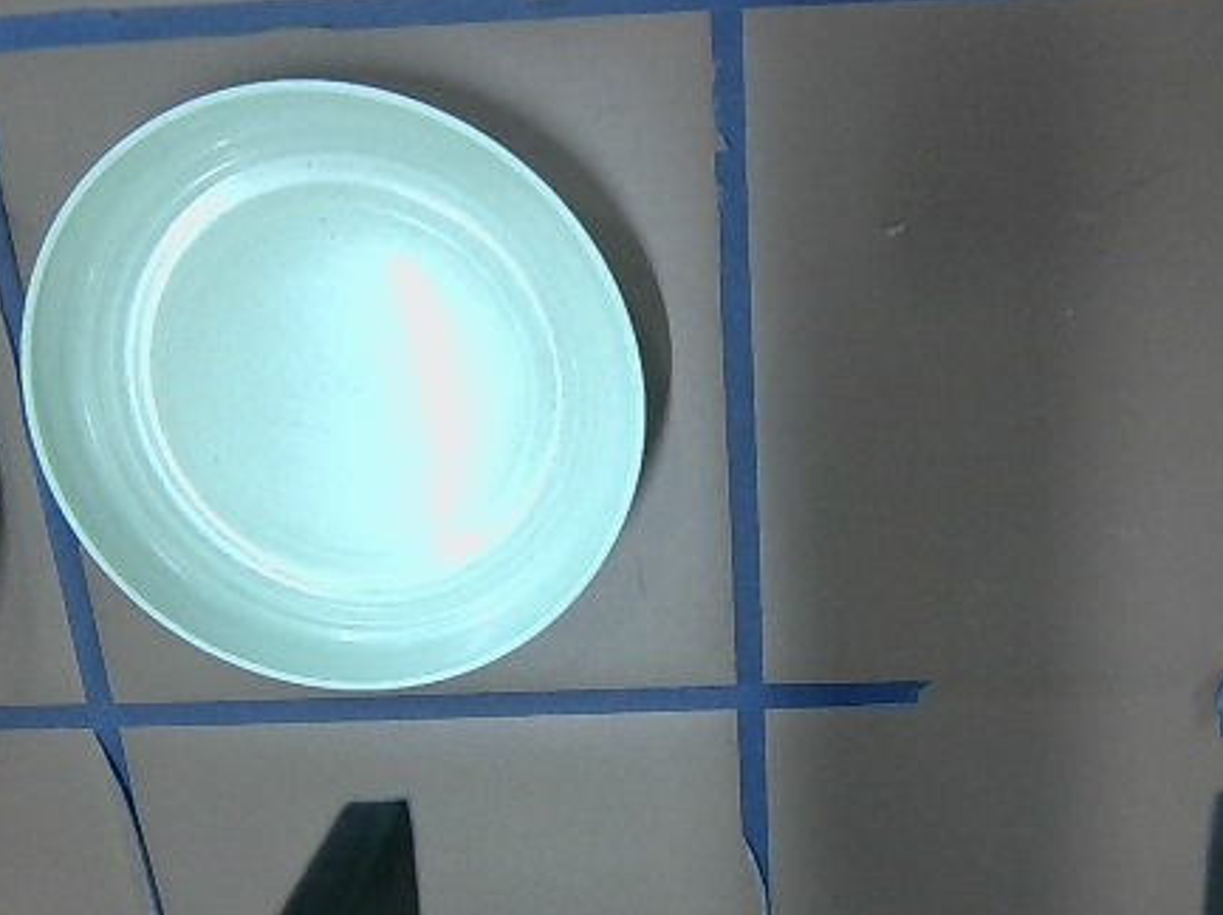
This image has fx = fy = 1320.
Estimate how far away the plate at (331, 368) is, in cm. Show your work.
Physical size ≈ 19.6 cm
Edges: (106, 160), (557, 611)
Apparent size = √((557 - 106)² + (611 - 160)²) = 638 px
Distance from the camera = focal length × physical size / apparent size = 1320 × 19.6 / 638 = 40.6 cm
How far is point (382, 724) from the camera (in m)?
0.486
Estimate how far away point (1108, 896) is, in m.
0.502
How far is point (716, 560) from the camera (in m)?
0.460
